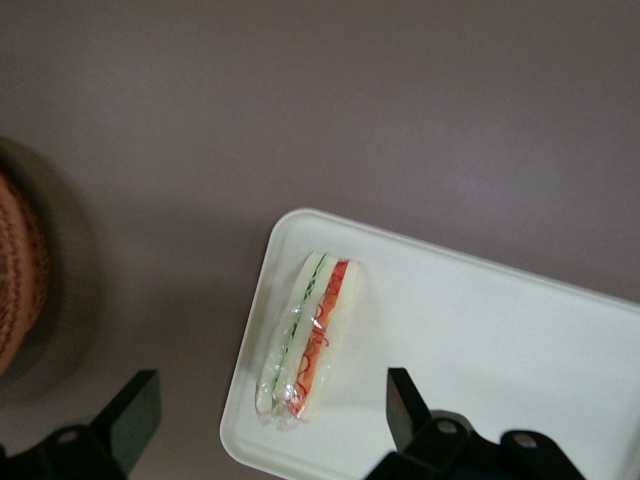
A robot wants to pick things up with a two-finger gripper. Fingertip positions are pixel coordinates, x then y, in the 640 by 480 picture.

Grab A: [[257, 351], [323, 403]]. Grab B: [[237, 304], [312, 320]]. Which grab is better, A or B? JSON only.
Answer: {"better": "A", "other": "finger_hits_object"}

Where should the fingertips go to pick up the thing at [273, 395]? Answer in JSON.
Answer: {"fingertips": [[258, 335], [341, 385]]}

